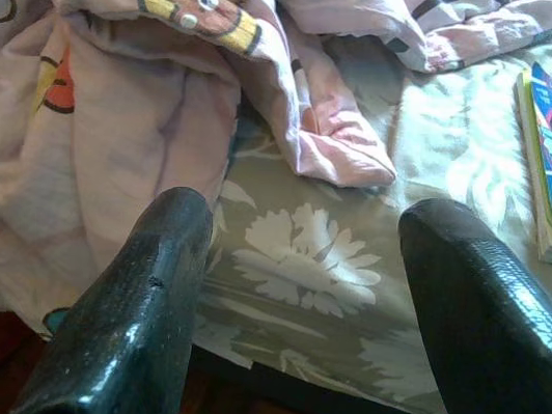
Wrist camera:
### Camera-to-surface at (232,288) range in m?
0.342 metres

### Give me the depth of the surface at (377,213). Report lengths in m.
0.307 metres

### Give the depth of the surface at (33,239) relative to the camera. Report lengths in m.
0.303 metres

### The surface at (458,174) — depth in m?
0.323 metres

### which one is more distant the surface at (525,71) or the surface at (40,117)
the surface at (525,71)

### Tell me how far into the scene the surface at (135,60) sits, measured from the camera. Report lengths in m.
0.280 metres

